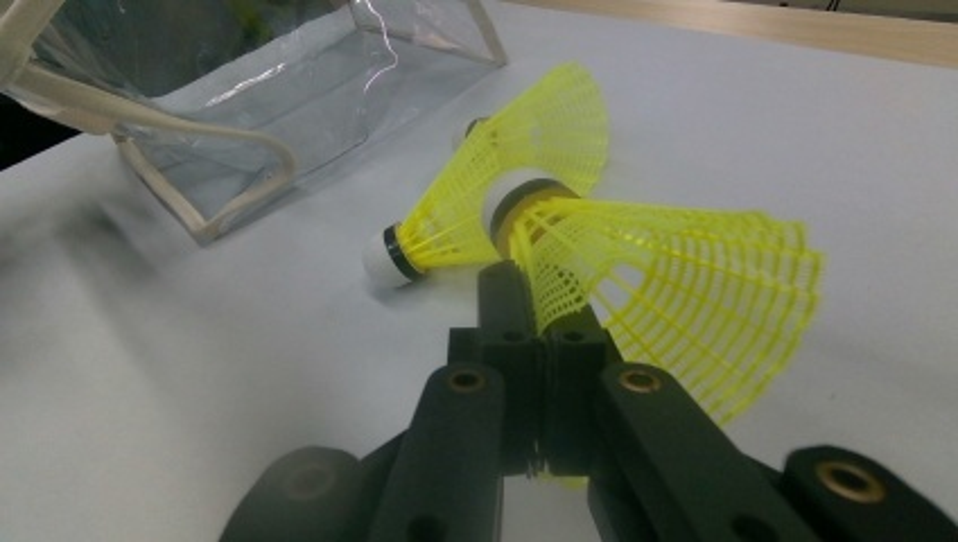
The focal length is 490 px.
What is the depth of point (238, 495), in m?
0.176
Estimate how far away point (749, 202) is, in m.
0.221
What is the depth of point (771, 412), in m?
0.158
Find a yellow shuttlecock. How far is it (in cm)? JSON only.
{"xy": [543, 138], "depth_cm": 23.4}
